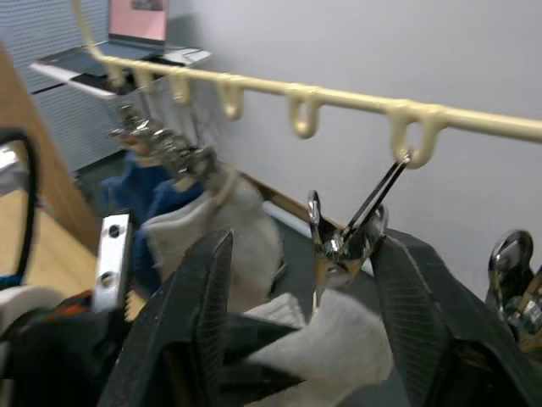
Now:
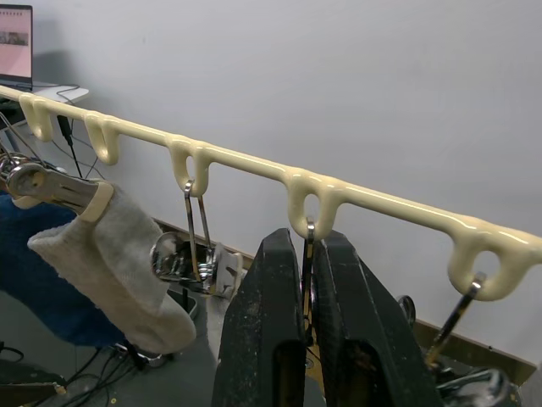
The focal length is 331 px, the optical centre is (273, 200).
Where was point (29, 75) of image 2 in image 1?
[162, 38]
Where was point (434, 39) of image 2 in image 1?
out of view
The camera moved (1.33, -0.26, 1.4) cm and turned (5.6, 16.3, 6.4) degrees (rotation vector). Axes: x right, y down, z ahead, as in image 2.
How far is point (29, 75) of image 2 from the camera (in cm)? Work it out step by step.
Match in image 1: (162, 38)
Lens distortion: too large to triangulate
Estimated depth ≈ 95.6 cm
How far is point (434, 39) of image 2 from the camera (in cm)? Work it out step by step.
Match in image 1: out of view, so can't triangulate
Estimated depth ≈ 64.1 cm
